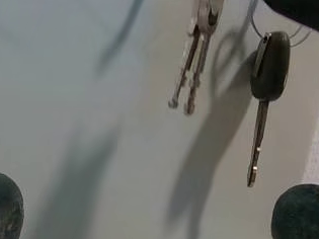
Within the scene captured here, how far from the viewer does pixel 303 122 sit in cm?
25.7

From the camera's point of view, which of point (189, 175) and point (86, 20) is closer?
point (86, 20)

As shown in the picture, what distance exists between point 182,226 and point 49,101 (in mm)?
107

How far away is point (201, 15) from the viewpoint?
0.16 meters

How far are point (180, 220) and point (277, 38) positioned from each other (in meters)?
0.11

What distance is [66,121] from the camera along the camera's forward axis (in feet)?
0.61

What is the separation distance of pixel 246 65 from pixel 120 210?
101 mm

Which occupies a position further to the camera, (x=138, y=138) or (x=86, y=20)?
(x=138, y=138)

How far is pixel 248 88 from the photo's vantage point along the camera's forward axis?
230mm

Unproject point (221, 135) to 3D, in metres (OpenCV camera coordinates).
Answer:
(0.034, 0.009, 0.230)

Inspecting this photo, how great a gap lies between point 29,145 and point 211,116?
9.6cm

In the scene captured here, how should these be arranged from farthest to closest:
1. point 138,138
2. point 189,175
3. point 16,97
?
point 189,175 → point 138,138 → point 16,97

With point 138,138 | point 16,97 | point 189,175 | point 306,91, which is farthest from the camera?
point 306,91

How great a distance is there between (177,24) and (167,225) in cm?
10.8

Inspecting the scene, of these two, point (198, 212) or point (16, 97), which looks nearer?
point (16, 97)

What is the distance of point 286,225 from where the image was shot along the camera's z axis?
9.7 centimetres

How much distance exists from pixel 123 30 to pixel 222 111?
0.235 feet

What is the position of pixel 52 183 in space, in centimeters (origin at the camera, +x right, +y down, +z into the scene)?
(-5.1, 3.0, 19.1)

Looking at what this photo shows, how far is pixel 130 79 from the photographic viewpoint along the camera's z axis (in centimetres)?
19.7

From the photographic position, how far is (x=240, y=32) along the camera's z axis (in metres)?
0.22

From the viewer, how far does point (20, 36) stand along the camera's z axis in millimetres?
170

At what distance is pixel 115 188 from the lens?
0.21 metres

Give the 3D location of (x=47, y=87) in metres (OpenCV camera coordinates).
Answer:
(-0.049, -0.014, 0.180)
